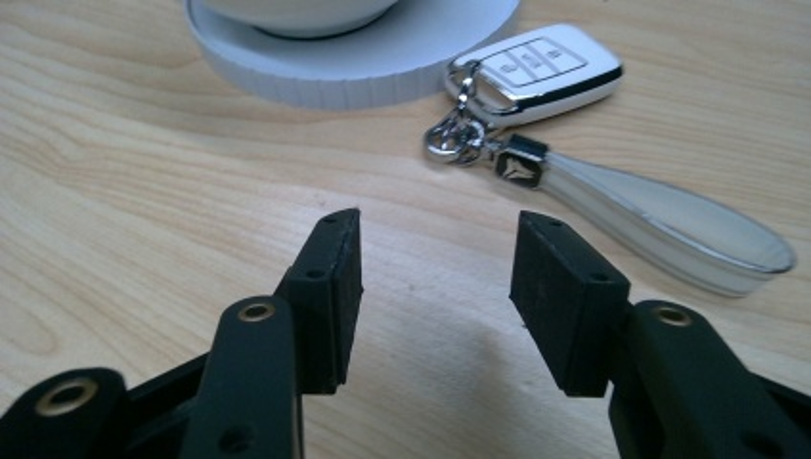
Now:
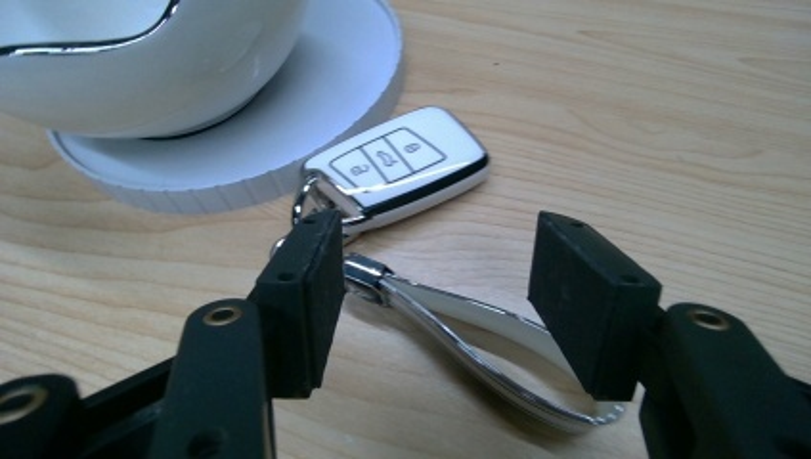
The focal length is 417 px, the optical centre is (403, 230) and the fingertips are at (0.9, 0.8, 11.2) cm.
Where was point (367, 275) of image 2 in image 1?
[530, 153]
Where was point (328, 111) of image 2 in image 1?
[453, 30]
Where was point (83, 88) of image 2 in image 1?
out of view
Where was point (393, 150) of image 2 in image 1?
[536, 54]
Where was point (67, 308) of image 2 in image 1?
[227, 182]
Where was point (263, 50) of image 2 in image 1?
out of view
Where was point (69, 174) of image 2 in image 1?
[208, 74]
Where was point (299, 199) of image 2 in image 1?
[462, 89]
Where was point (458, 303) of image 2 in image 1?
[623, 178]
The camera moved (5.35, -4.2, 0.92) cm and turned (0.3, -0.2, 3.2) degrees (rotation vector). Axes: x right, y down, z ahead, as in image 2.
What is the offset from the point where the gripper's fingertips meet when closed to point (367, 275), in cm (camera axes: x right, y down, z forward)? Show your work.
In image 1: (530, 153)
Lens distortion: small
With the camera's turn undone = (530, 153) rotated by (-0.3, 0.2, -3.2) degrees = (527, 148)
Disparity in x = 527 - 367 = 160 px
Pixels from centre = 527 - 403 = 124 px
Depth = (focal length * move right - pixels from centre * move ahead) / disparity = (417 * 5.35 - 124 * 0.92) / 160 = (2230.95 - 114.08) / 160 = 2116.87 / 160 = 13.2 cm
Right of the camera = (x - centre x) * depth / focal length = (367 - 403) * 13.2 / 417 = -1.1 cm
Down from the camera = (y - centre y) * depth / focal length = (275 - 230) * 13.2 / 417 = 1.4 cm
Offset = (right, down, depth) - fingertips = (-1.1, 1.4, 13.2) - (0.9, 0.8, 11.2) = (-2.0, 0.6, 2.0) cm
Between the fingers? no
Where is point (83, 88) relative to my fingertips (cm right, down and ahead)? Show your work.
In image 1: out of view, so can't triangulate
Depth ~ 11.9 cm
Right of the camera ~ -9.3 cm
Down from the camera ~ -4.1 cm
Offset = (right, down, depth) - fingertips = (-9.3, -4.1, 11.9) - (0.9, 0.8, 11.2) = (-10.2, -4.9, 0.7) cm
Between the fingers? no
